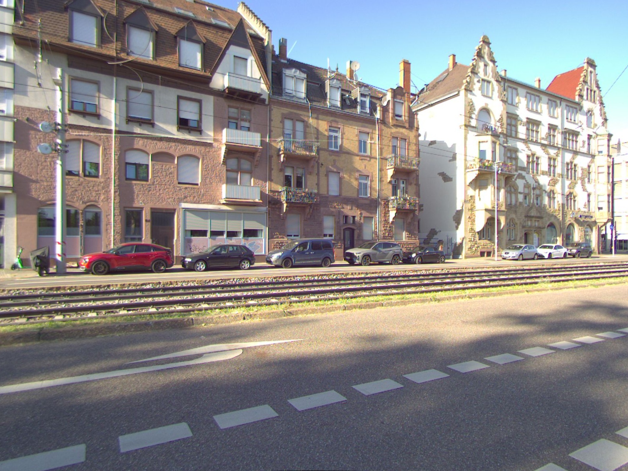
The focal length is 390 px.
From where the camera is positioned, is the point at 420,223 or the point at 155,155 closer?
the point at 155,155

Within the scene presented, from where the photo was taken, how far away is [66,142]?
2208 cm

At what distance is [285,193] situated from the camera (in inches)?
1088

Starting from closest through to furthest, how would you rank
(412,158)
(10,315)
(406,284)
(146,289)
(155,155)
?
(10,315)
(146,289)
(406,284)
(155,155)
(412,158)

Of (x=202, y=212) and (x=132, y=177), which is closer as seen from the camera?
(x=132, y=177)

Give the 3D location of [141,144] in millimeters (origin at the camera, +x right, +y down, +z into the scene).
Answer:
(-10592, -5387, 23874)

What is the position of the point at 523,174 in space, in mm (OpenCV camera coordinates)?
(23657, -6581, 43556)

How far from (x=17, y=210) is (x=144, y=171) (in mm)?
6792

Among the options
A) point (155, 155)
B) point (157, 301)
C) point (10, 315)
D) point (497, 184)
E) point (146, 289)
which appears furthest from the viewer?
point (497, 184)

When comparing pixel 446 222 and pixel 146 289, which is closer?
pixel 146 289

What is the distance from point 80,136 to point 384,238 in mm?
20057

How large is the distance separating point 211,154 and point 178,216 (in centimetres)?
461

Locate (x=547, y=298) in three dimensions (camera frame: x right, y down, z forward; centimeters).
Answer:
(581, 152, 958)

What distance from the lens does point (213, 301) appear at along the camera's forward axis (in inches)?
402

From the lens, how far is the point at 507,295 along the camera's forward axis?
32.4 ft

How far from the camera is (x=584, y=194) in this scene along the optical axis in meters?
50.6

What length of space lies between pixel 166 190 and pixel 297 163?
9.66 meters

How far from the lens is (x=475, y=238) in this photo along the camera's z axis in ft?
128

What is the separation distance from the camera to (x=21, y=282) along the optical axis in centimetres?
1325

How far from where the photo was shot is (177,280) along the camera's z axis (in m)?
13.8

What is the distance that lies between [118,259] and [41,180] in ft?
23.0

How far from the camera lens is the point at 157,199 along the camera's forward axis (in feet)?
79.5

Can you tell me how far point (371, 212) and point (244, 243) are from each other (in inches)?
453
